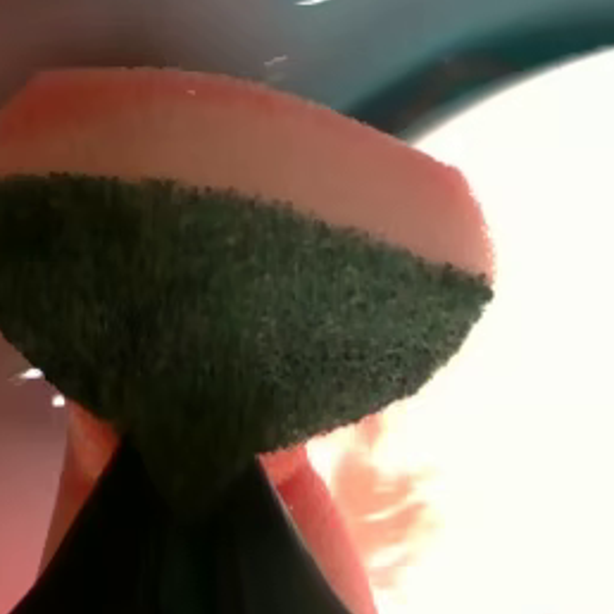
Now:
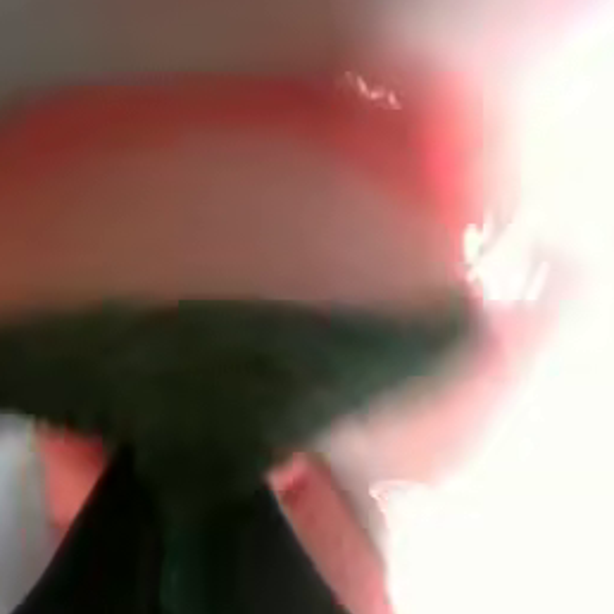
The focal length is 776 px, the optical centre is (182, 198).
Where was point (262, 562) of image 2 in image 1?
on the gripper
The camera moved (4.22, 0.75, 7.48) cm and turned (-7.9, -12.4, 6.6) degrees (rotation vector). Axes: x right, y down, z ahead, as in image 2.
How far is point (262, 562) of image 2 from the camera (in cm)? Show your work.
Same point in image 1: it moves with the camera, so can't triangulate
Depth ~ 6.3 cm
